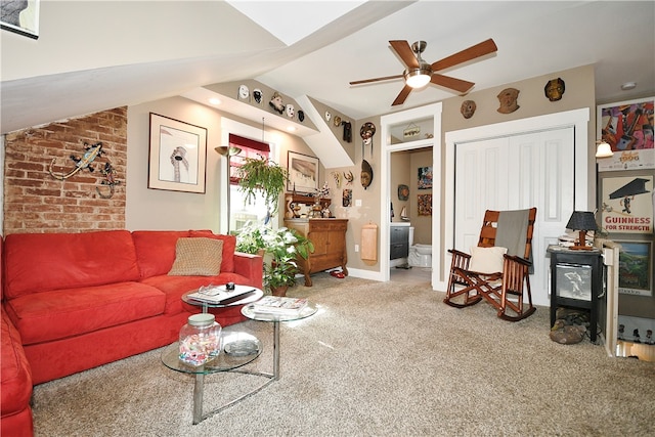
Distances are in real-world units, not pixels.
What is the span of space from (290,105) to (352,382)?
3561 millimetres

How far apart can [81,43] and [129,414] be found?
1.78 metres

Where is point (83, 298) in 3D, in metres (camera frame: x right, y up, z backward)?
(-1.54, -0.50, -1.88)

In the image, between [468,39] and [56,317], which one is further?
[468,39]

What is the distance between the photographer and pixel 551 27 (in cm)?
261

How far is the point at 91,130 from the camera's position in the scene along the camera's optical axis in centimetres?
268

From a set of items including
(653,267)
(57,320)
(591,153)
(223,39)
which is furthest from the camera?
(653,267)

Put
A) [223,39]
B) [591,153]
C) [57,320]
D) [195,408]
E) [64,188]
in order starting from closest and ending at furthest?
[195,408], [57,320], [223,39], [64,188], [591,153]

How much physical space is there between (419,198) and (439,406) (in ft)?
18.5

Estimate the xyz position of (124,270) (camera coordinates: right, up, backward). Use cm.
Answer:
(-164, -42, -241)

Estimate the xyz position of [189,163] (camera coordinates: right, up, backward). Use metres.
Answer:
(-1.58, 0.63, -3.43)

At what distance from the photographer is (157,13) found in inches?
64.2

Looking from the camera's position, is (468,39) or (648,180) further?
(648,180)

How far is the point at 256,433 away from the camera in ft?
4.42

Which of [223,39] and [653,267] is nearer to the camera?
[223,39]

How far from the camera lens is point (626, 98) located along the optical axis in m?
3.96

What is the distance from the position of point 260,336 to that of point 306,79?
2.97m

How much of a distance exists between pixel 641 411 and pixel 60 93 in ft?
11.5

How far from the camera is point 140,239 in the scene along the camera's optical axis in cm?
266

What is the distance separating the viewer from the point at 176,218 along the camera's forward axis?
3.34m

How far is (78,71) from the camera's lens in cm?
141

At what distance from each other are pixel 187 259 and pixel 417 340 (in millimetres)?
2073

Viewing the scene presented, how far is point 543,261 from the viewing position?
11.4 ft
